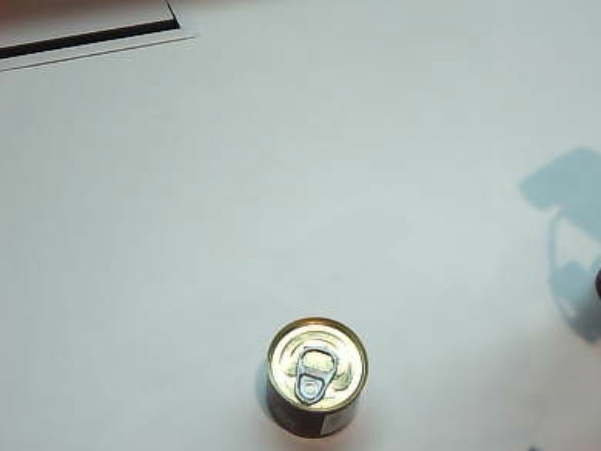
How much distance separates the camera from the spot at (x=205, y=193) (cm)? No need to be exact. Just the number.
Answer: 49
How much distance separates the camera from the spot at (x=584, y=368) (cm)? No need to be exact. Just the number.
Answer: 42
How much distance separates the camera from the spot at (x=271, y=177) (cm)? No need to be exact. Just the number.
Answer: 50
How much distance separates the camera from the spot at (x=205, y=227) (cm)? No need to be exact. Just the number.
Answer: 47
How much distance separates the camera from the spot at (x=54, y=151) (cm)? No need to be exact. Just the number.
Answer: 50
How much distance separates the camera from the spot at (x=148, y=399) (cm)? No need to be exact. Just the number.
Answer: 39
